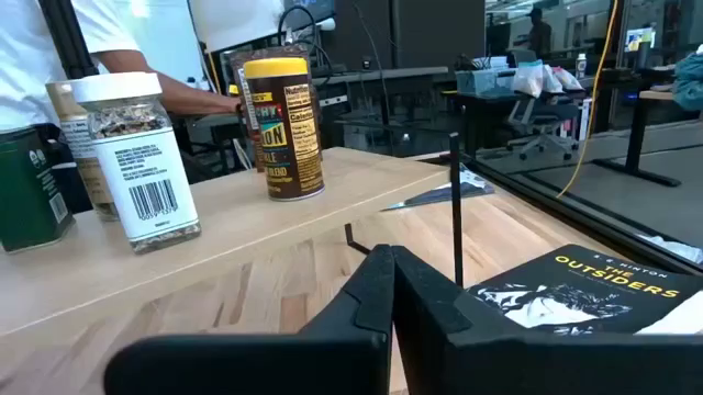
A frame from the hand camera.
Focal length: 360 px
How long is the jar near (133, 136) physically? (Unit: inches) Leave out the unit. 4.4
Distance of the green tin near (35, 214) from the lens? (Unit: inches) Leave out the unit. 10.9
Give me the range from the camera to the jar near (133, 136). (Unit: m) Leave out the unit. 0.216
